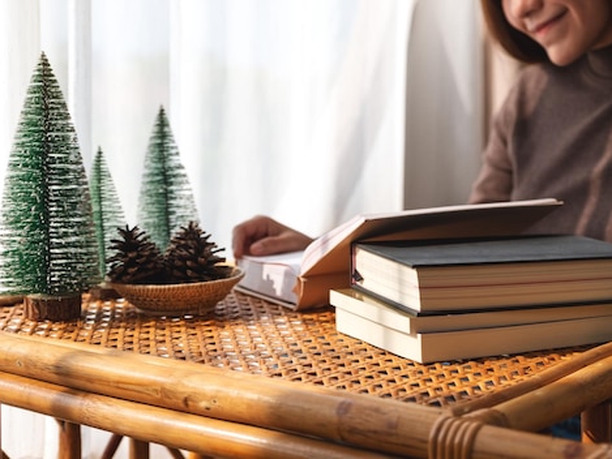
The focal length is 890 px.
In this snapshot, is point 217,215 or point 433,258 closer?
point 433,258

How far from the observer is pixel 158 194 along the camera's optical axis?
3.47ft

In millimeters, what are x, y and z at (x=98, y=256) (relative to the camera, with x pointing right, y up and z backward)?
(-210, -27, -905)

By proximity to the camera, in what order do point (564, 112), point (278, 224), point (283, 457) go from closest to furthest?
point (283, 457)
point (278, 224)
point (564, 112)

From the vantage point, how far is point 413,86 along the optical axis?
5.35 feet

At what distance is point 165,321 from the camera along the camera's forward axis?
35.1 inches

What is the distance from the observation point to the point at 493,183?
4.83ft

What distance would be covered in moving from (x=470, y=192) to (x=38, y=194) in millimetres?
1023

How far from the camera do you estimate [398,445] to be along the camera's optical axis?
57 cm

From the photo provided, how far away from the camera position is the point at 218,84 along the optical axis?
138 cm

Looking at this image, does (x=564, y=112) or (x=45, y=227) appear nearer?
(x=45, y=227)

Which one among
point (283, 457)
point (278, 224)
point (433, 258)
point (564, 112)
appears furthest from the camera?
point (564, 112)

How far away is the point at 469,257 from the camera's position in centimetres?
76

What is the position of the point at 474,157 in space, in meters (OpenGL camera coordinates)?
(0.32, 0.14, -1.68)

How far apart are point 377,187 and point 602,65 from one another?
0.44m

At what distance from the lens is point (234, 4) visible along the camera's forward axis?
4.55ft

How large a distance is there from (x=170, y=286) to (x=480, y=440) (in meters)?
0.42

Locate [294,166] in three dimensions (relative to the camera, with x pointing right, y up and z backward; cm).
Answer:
(-2, 11, -150)

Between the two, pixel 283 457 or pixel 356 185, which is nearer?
pixel 283 457

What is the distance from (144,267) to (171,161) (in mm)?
208

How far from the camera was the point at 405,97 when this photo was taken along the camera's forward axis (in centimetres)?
157

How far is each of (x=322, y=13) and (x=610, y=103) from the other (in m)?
0.49

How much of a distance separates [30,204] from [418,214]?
370 mm
